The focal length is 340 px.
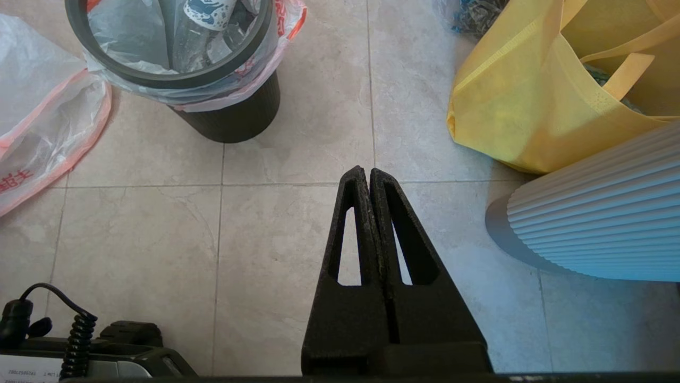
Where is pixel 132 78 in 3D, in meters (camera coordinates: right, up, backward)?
(-0.263, 0.142, -0.425)

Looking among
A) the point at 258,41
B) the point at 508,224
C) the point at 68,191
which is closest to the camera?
the point at 258,41

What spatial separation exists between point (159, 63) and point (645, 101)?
74.3 centimetres

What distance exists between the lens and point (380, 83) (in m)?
0.72

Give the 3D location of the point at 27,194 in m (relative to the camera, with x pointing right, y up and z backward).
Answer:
(-0.596, -0.006, -0.639)

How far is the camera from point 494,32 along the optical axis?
54.3cm

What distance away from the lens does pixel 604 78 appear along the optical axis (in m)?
0.47

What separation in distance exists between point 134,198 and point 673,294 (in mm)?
1078

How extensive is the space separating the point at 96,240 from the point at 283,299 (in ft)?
1.23

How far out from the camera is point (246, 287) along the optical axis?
0.63 metres

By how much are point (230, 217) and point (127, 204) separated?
20.3cm

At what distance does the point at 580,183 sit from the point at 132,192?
74.9 cm

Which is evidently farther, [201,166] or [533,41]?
[201,166]

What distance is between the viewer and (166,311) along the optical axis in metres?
0.62

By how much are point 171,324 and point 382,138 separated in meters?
0.53

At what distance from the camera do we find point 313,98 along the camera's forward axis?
719 mm

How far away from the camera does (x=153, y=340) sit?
0.56 m

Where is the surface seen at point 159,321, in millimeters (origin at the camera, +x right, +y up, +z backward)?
(-330, -235, -614)

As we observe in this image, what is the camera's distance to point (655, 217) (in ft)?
1.07

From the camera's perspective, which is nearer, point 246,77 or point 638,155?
point 638,155

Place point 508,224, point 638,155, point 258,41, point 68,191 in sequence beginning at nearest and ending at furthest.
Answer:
point 638,155 → point 258,41 → point 508,224 → point 68,191

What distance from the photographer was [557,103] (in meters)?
0.45
